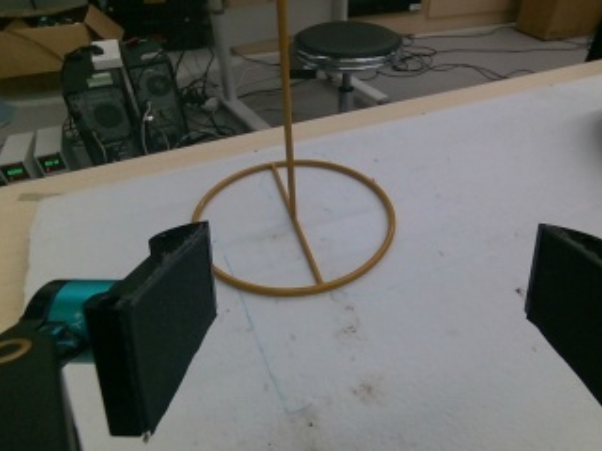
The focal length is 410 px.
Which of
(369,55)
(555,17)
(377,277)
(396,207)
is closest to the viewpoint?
(377,277)

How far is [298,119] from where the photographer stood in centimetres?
187.0

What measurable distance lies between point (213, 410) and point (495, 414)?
0.149 m

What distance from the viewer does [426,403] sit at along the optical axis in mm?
213

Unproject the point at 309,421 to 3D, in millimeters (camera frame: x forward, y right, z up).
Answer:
(211, 5, -102)

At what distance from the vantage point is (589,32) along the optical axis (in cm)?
260.7

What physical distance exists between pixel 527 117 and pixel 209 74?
1927mm

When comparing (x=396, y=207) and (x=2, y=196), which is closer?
(x=396, y=207)

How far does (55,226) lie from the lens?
0.341m

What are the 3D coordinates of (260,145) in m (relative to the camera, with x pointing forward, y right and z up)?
(0.444, -0.043, 0.086)

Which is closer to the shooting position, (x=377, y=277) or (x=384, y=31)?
(x=377, y=277)

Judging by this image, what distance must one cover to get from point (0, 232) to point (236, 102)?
5.191 ft

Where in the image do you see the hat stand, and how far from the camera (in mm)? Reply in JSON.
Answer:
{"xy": [296, 226], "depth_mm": 323}

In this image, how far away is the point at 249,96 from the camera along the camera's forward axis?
2077 millimetres

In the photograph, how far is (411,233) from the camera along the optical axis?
313 mm

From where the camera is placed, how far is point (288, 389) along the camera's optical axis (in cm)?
22.4

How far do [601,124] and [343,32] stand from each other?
3.058ft

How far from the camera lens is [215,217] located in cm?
34.0
